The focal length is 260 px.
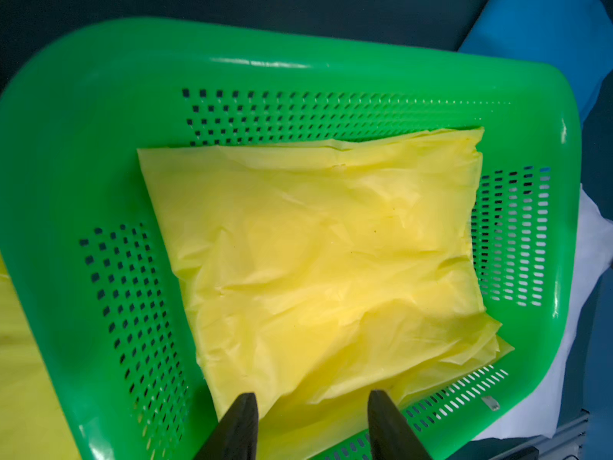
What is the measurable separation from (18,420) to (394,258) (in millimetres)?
268

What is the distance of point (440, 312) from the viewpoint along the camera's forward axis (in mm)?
248

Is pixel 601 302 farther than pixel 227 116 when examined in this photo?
Yes

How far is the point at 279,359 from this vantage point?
19.0cm

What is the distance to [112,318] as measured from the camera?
0.13 metres

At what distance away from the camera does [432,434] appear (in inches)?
7.83

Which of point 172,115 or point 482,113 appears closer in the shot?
point 172,115

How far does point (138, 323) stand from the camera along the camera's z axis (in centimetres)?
15.2

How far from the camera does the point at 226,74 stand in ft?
0.39

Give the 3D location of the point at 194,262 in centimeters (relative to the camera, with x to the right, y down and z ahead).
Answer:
(-6.8, 1.9, 15.9)

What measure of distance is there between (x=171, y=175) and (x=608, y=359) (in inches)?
30.30

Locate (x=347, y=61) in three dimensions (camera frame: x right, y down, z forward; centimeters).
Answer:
(2.1, -8.1, 13.3)

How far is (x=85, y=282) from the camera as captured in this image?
0.385ft

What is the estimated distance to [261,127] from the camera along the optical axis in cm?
16.0

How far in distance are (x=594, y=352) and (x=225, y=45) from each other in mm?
762

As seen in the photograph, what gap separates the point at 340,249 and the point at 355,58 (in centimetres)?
11.9

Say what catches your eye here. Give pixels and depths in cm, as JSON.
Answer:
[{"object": "basket", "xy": [51, 179], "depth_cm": 10.4}, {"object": "raincoat", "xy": [330, 246], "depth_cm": 19.8}]
